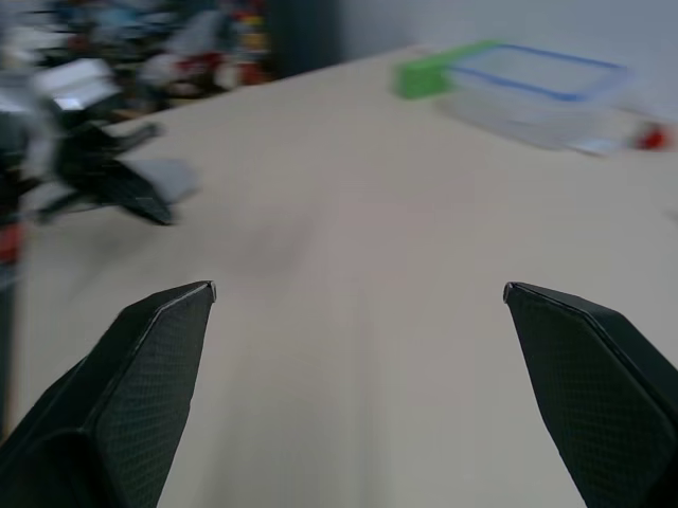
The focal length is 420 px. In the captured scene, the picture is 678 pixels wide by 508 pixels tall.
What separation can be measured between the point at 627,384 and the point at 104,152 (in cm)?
35.1

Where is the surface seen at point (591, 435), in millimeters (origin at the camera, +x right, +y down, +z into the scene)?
(43, 32, 69)

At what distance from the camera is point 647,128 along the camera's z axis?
1.585 feet

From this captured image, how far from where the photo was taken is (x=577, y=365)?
0.07 metres

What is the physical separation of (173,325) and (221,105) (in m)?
0.81

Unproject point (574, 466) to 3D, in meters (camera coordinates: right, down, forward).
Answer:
(0.043, 0.039, 0.074)

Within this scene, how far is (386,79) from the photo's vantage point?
0.78 metres

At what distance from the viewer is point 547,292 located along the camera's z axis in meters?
0.09

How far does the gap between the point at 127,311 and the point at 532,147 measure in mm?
516

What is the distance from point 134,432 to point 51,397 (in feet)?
0.04

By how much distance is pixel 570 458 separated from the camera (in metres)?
0.07

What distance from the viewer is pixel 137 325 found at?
71 mm

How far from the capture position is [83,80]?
29.7 cm

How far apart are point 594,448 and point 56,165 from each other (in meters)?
0.37

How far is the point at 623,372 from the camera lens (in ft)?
0.20

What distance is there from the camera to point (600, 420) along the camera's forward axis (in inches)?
2.64

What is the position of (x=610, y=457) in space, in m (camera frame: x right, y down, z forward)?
(0.044, 0.033, 0.065)
